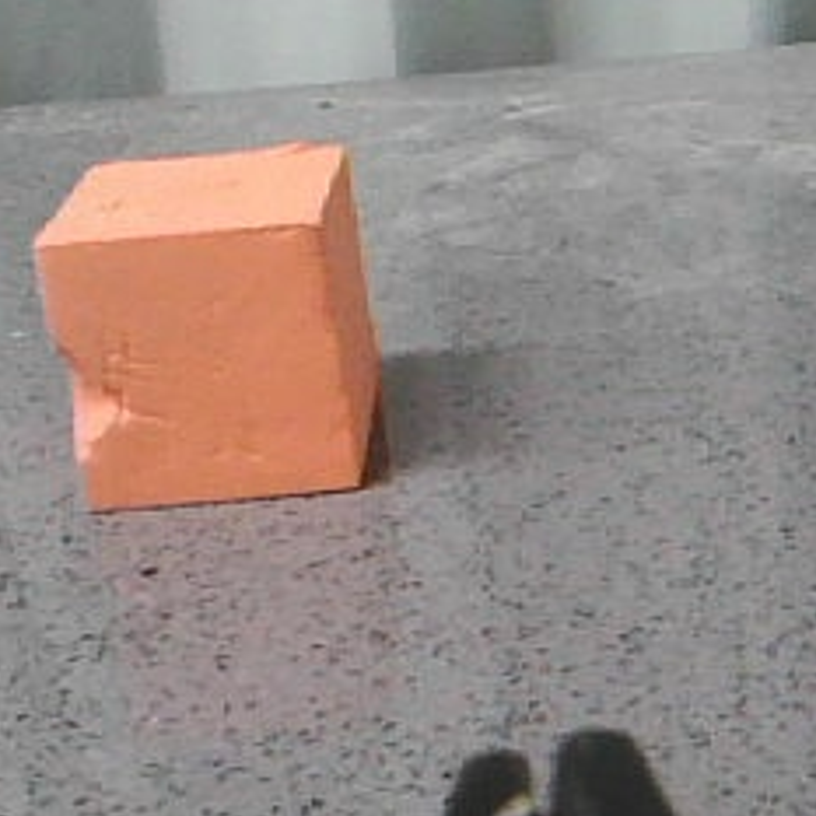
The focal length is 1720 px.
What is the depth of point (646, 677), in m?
0.298
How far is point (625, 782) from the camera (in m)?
0.105
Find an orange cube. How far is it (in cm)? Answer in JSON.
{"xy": [204, 274], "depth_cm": 35.2}
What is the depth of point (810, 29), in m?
0.721
